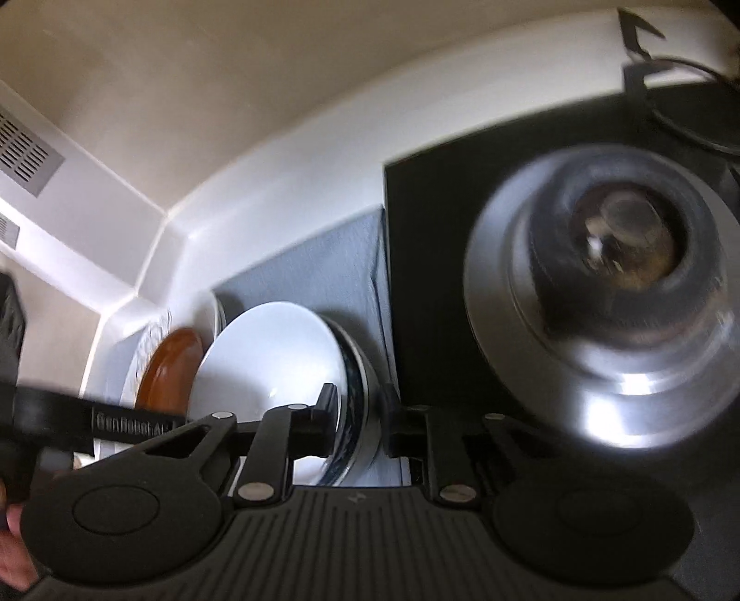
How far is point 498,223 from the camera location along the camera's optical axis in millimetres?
216

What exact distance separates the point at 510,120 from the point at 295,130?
0.239m

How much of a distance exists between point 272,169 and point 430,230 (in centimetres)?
26.0

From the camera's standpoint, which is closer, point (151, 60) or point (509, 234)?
point (509, 234)

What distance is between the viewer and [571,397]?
148 mm

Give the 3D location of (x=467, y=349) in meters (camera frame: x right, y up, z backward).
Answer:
(0.063, -0.022, -0.193)

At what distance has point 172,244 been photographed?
1.599 feet

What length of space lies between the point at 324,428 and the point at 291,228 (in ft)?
0.941

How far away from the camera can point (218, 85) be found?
30.7 centimetres

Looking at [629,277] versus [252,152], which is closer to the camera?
[629,277]

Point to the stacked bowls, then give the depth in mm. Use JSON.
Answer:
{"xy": [277, 356], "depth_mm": 197}

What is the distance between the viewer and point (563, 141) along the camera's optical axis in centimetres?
21.6

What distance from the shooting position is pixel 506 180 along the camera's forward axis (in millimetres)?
230

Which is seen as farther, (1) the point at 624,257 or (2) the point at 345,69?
(2) the point at 345,69

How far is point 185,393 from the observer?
0.309 m

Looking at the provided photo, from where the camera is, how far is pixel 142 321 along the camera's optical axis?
1.492 feet

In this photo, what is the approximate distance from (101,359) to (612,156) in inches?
26.70

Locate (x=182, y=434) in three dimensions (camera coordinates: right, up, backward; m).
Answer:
(-0.046, -0.032, -0.077)
